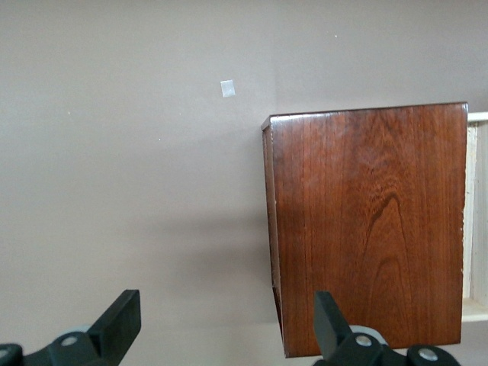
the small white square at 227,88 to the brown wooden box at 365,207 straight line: 13.4 inches
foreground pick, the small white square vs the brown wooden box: the brown wooden box
